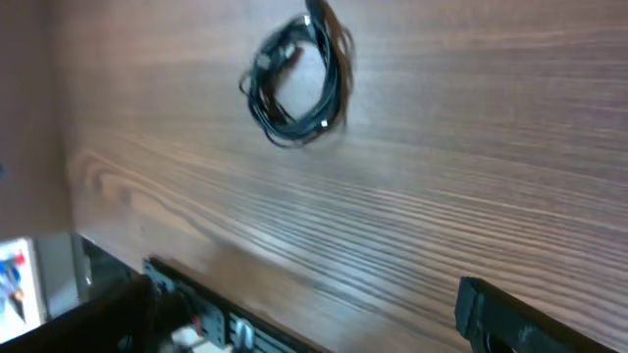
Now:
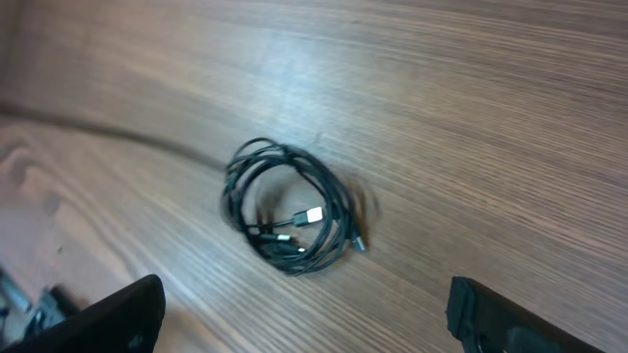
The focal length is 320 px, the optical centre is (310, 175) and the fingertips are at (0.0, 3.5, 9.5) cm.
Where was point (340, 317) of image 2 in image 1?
[353, 196]
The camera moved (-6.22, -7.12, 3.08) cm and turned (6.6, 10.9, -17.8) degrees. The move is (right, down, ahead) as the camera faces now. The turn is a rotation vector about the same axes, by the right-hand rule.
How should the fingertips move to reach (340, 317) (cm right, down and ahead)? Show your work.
Same point in image 1: (353, 196)
Lens distortion: small
Without the rotation = (353, 196) rotated by (-6.6, -10.9, 17.8) degrees = (279, 236)
Disparity in y = 236 - 317 = -81 px
Pixels from centre = 236 - 175 = 61 px
Depth = (focal length * move down - pixels from centre * move ahead) / disparity = (320 * (-7.12) - 61 * 3.08) / (-81) = (-2278.4 - 187.88) / (-81) = -2466.28 / (-81) = 30.4 cm
Right of the camera = (x - centre x) * depth / focal length = (340 - 310) * 30.4 / 320 = 2.9 cm
Down from the camera = (y - centre y) * depth / focal length = (317 - 175) * 30.4 / 320 = 13.5 cm
Offset = (right, down, depth) - fingertips = (2.9, 13.5, 30.4) - (0.0, 3.5, 9.5) = (2.9, 10.0, 20.9) cm
Between the fingers? no
